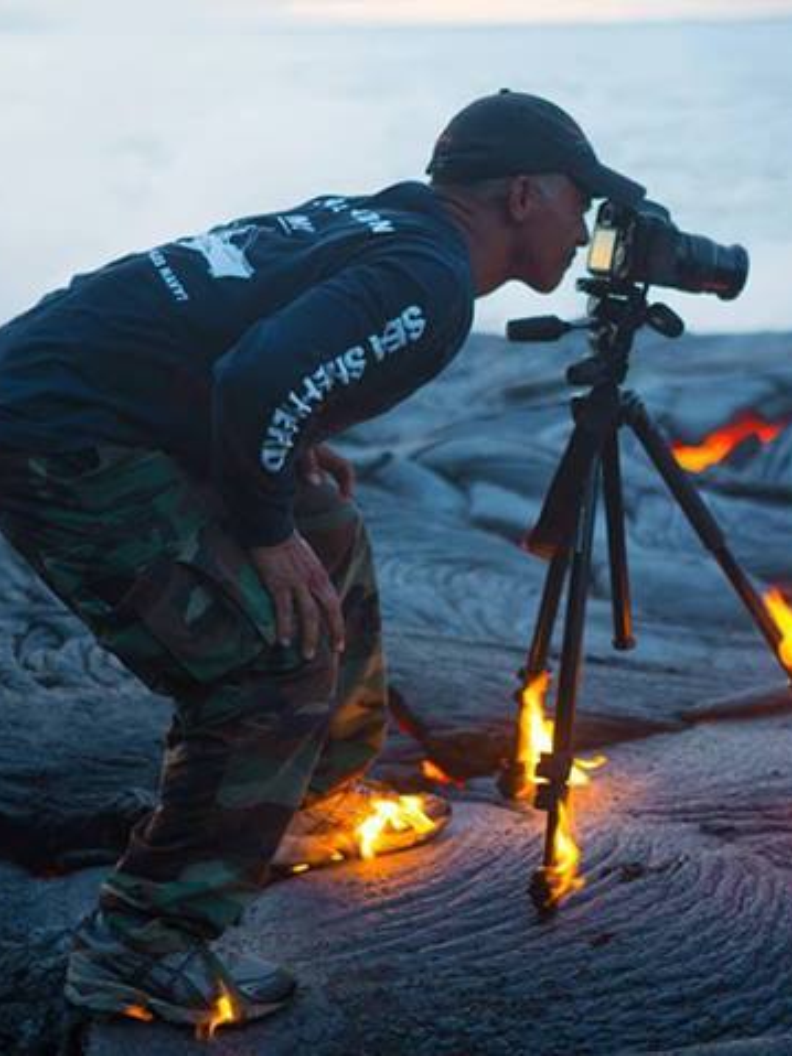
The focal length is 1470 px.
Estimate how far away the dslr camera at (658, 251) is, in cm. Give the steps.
Edge pixels: (590, 239), (750, 265)
True span: about 35.3 cm
Apparent span = sqrt((750 - 590)^2 + (265 - 239)^2) = 162 px
Distance = focal length * true span / apparent span = 1470 * 35.3 / 162 = 320.3 cm
